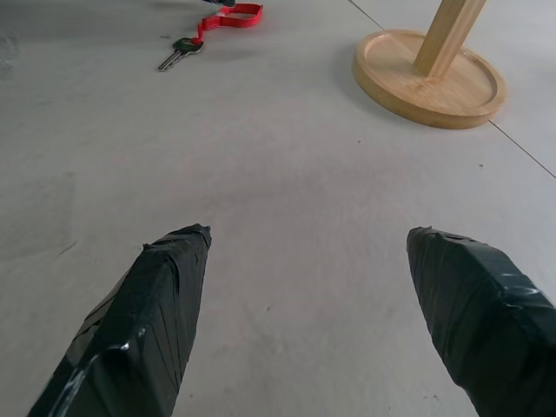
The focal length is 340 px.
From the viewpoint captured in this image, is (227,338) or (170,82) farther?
(170,82)

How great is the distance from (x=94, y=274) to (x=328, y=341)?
108mm

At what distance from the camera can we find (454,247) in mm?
77

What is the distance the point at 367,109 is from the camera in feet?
0.835

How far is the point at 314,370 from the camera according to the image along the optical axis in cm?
13.8

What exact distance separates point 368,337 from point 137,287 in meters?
0.117

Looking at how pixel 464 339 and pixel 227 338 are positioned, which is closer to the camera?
pixel 464 339

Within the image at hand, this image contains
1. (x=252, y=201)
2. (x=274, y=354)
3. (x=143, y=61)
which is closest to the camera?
(x=274, y=354)

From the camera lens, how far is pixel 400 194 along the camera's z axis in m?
0.205

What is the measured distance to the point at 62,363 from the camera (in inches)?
2.17

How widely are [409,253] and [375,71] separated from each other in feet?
0.672

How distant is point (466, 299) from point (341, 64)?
25.9 cm

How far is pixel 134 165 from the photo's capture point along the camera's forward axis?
192 millimetres

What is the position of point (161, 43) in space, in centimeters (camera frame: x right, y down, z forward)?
(-8.8, -13.2, 26.9)

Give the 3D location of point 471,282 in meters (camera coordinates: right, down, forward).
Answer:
(0.040, 0.015, 0.069)

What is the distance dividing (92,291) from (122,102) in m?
0.132

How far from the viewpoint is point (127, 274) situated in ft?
0.223

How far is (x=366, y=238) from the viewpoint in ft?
0.600

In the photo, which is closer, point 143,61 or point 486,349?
point 486,349

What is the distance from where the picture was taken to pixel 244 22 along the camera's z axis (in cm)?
29.4

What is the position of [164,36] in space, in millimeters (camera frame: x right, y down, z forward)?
(-87, -140, 274)

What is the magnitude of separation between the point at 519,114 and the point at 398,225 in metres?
0.179

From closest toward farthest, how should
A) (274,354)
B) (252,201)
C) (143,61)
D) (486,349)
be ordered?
(486,349), (274,354), (252,201), (143,61)
